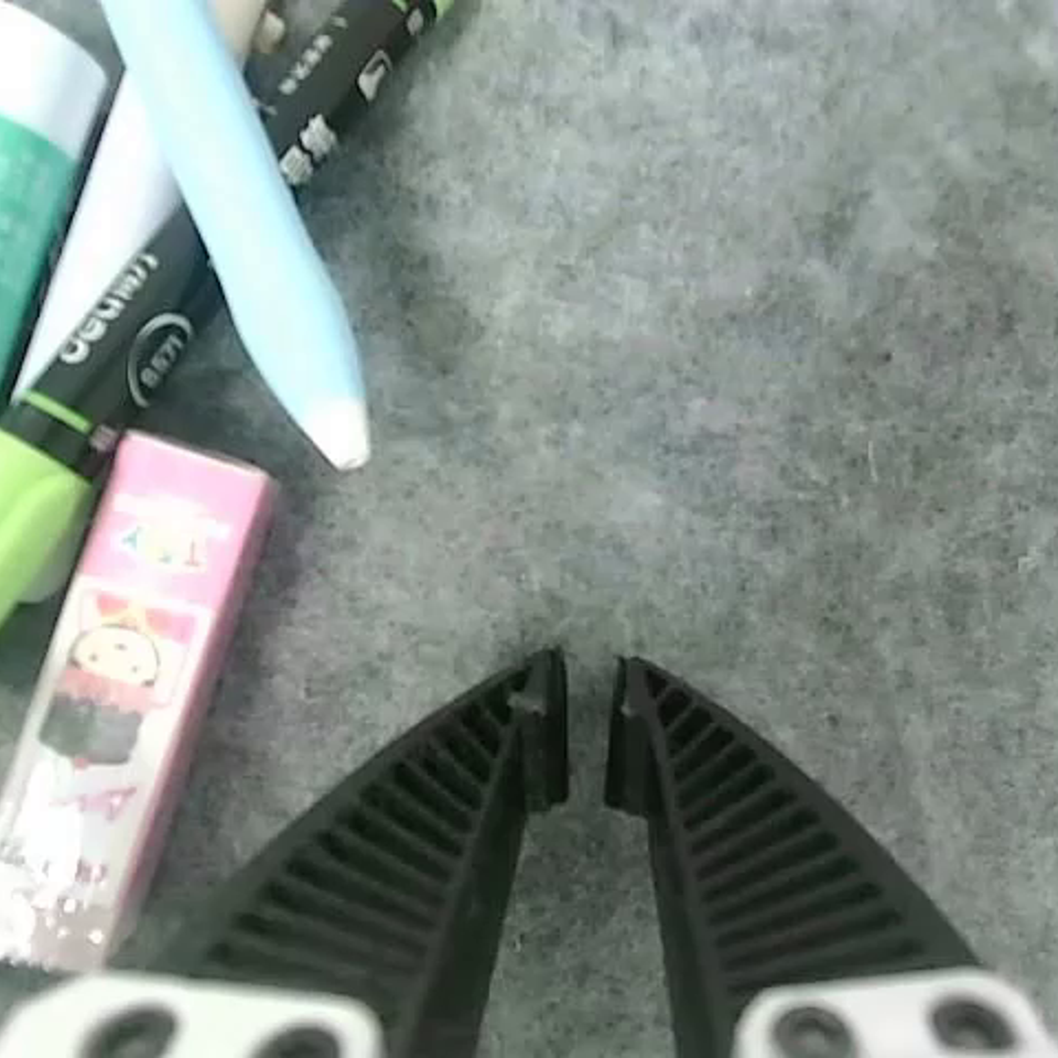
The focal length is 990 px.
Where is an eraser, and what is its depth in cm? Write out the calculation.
Pixel: (113, 684)
Opposite edges: (31, 964), (206, 455)
Apparent size = √((206 - 31)² + (964 - 455)²) = 538 px
Physical size ≈ 6.2 cm
Distance from the camera = focal length × physical size / apparent size = 990 × 6.2 / 538 = 11.4 cm
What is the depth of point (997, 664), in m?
0.15
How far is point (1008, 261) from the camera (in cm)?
15.2
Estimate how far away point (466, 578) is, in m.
0.14
